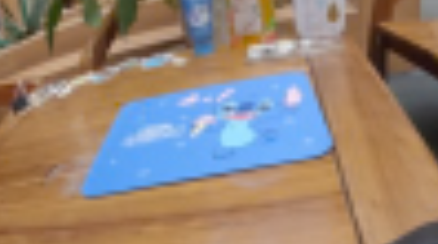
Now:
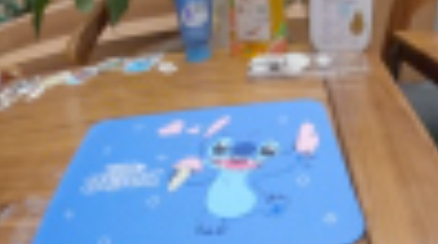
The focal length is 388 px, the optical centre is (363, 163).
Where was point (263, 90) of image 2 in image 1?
[258, 69]
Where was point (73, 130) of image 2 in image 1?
[106, 111]
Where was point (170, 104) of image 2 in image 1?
[185, 84]
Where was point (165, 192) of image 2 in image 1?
[189, 139]
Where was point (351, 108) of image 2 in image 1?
[328, 75]
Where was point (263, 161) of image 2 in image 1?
[260, 114]
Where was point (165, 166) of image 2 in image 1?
[187, 122]
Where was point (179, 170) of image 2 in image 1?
[197, 124]
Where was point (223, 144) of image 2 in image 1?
[230, 105]
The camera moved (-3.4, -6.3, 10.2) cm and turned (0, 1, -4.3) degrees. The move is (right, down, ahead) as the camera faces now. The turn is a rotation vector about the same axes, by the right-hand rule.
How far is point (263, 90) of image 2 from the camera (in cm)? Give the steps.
In image 1: (258, 69)
Lens distortion: too large to triangulate
Depth by eye ≈ 42.8 cm
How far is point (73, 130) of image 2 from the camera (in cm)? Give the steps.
In image 1: (106, 111)
Lens distortion: too large to triangulate
Depth by eye ≈ 34.0 cm
